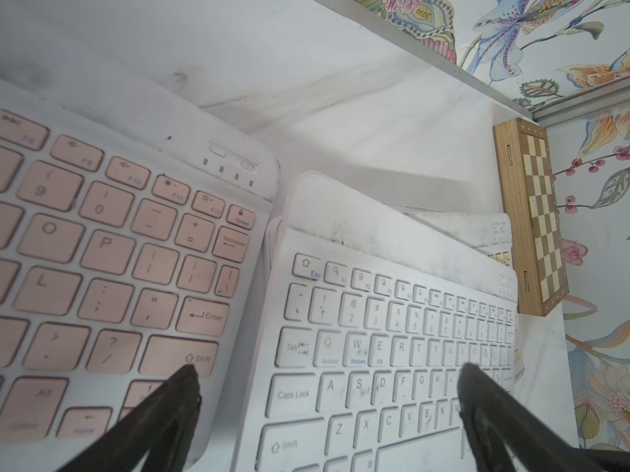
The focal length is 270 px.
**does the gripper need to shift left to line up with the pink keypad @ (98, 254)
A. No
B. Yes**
B

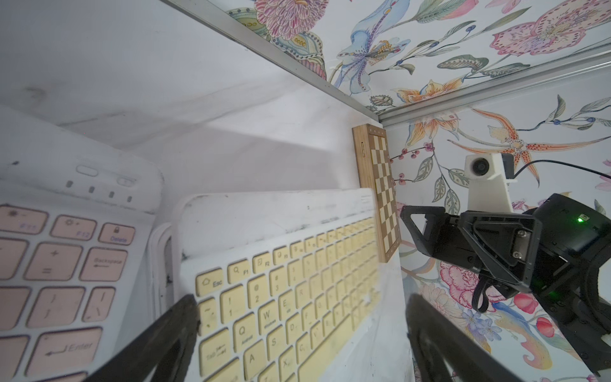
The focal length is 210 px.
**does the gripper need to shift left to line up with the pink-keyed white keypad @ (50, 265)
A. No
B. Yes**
B

